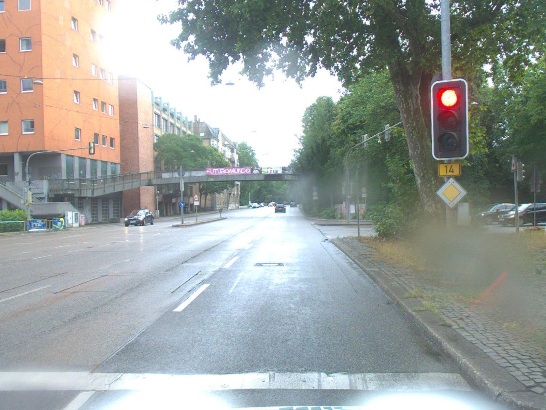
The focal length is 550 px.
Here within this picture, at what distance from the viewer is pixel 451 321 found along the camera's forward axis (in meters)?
6.75

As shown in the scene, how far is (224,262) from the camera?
49.5 ft

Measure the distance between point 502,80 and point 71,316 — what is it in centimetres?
2520

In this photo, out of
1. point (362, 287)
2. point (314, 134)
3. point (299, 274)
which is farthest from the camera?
point (314, 134)

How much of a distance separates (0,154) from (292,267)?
5225cm

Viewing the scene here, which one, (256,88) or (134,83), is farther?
(134,83)

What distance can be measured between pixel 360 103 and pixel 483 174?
16.3 m

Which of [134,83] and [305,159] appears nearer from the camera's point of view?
[305,159]

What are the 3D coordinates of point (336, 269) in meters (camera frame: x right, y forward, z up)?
(1.55, 13.35, -1.48)

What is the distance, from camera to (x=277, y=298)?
915cm

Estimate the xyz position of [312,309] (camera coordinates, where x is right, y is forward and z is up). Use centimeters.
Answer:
(58, 812, -147)

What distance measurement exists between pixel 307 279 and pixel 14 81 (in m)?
54.1

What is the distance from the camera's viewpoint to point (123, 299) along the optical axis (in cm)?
933

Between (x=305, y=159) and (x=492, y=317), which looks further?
(x=305, y=159)

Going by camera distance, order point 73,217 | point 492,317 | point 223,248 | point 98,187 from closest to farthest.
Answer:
point 492,317 < point 223,248 < point 73,217 < point 98,187

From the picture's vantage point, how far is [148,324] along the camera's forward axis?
7.27 m

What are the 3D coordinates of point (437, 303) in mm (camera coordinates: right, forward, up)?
(2323, 7701, -1325)

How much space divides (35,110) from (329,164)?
3113cm

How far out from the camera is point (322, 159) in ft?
210

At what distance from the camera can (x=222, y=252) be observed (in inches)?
745

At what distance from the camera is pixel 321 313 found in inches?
308

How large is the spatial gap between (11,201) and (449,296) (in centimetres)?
5315

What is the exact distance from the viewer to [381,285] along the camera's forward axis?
33.8 feet
